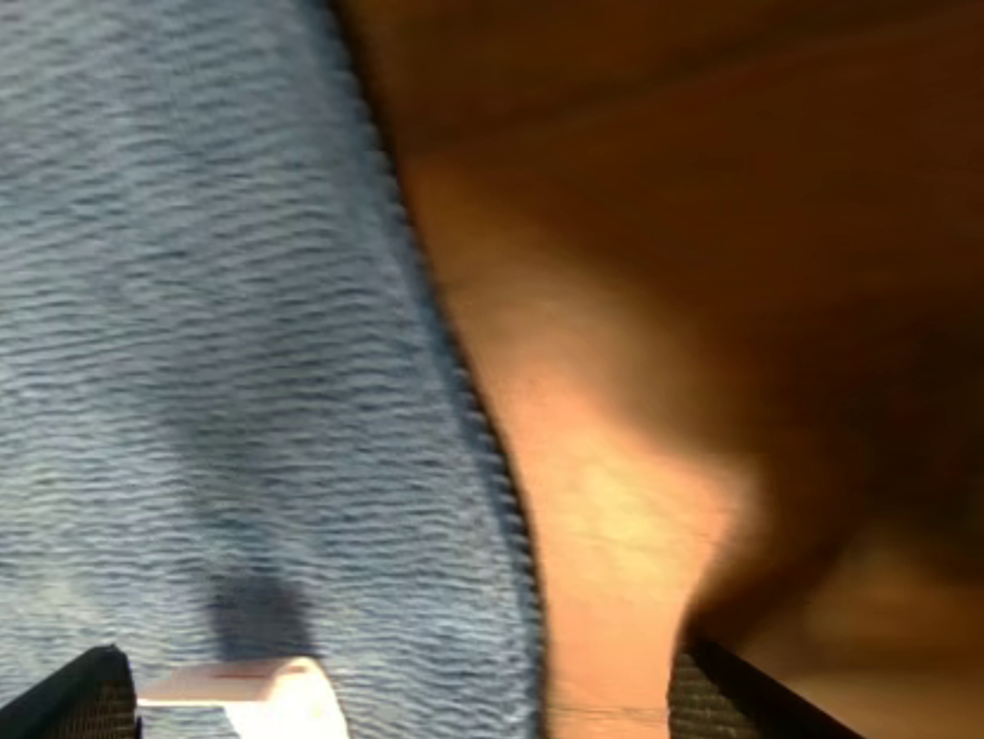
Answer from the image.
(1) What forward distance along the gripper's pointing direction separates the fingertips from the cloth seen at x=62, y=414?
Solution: 29 millimeters
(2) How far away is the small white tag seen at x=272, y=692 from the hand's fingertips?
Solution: 28 millimeters
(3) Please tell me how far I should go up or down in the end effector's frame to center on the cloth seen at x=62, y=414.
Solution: 26 millimeters up
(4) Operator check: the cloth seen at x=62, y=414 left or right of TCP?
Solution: Left
